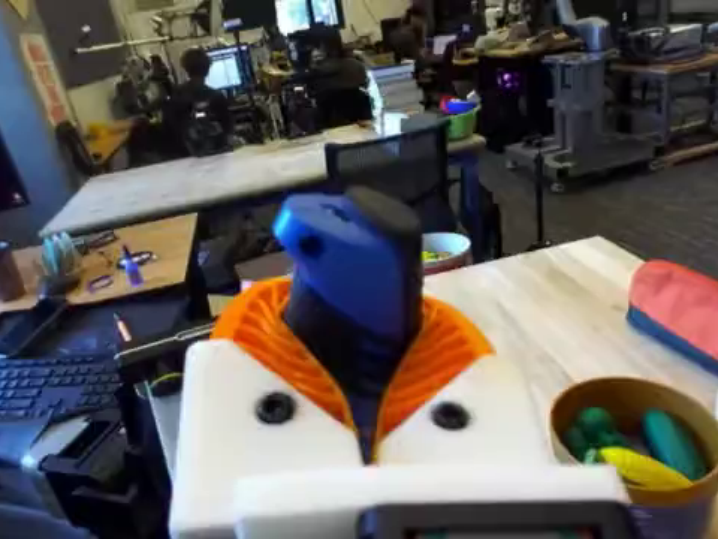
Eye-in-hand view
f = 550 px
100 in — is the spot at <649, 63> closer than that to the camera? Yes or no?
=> No
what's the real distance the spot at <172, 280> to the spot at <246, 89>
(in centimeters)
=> 327.8 cm
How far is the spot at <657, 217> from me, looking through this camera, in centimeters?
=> 328.8 cm
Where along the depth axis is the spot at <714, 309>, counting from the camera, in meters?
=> 0.657 m
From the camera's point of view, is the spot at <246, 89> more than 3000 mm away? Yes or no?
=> Yes
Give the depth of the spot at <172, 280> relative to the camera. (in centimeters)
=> 144.4 cm
